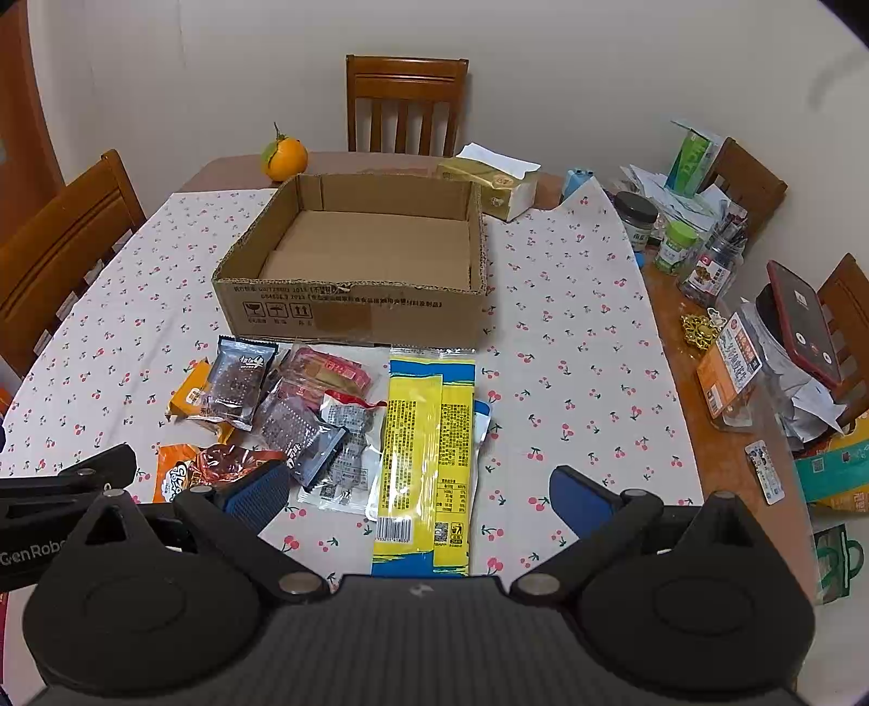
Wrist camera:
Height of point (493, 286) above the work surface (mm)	0
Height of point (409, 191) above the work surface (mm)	46
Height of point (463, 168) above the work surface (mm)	56
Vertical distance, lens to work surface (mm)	298
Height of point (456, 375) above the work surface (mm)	50
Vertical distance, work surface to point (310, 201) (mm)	26
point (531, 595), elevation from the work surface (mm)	235
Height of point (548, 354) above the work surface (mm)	0
